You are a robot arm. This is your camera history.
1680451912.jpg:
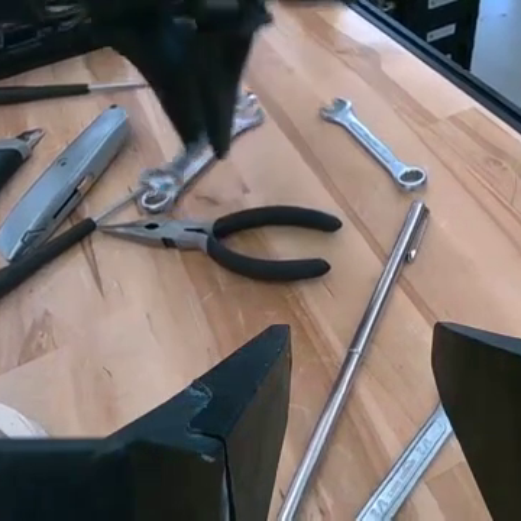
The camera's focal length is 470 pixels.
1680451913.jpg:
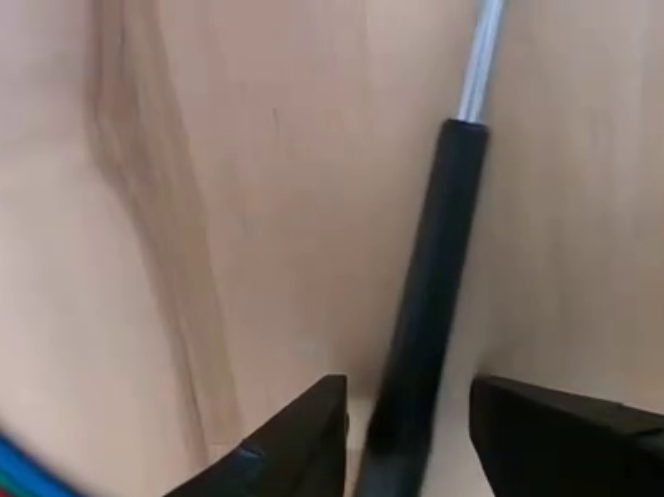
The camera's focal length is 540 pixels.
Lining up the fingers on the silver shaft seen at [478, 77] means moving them 4mm right and 59mm up.
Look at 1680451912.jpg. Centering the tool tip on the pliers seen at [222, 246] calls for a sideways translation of 73mm left.
